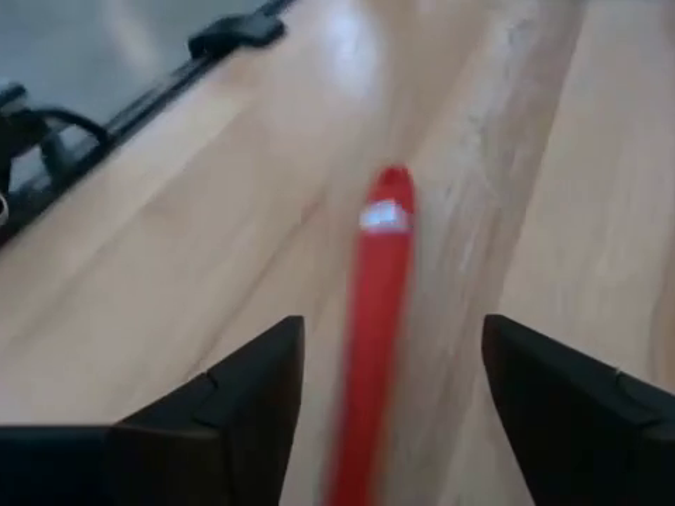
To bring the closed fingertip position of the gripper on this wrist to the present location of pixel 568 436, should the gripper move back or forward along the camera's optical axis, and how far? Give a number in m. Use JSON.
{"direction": "back", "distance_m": 0.037}

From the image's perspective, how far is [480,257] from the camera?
0.431 feet

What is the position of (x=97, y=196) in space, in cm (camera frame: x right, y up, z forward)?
(-9.5, 2.3, 18.4)

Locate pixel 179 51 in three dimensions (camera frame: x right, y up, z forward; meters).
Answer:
(-0.096, 0.123, 0.281)

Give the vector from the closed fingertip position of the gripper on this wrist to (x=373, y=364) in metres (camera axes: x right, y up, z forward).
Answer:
(-0.005, -0.007, -0.001)

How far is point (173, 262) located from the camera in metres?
0.15

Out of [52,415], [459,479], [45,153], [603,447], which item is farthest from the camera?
[45,153]

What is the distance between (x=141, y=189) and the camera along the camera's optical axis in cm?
18.2

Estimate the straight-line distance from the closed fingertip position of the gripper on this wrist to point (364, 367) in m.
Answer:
0.01

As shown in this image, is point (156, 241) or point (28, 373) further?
point (156, 241)

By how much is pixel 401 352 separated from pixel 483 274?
3.3cm

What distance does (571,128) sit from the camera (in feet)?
0.55

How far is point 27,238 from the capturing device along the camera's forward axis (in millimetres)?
173

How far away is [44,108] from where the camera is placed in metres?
0.19

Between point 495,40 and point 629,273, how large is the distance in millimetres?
147

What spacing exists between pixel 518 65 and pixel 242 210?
0.14 metres

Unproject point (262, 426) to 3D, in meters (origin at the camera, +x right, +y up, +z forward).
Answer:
(-0.012, -0.028, 0.075)

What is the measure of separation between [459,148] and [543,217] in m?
0.04

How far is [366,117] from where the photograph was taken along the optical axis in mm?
193

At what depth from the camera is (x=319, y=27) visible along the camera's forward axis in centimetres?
27.1

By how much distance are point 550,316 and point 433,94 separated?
117 mm

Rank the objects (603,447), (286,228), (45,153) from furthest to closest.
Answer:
(45,153) → (286,228) → (603,447)

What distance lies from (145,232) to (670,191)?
17.4 centimetres

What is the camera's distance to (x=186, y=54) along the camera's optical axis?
277mm

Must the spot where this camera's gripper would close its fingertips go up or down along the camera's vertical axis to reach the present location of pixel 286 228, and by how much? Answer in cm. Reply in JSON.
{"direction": "up", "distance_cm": 2.8}

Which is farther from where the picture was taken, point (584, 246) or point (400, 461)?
point (584, 246)

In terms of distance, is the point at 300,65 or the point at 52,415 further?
the point at 300,65
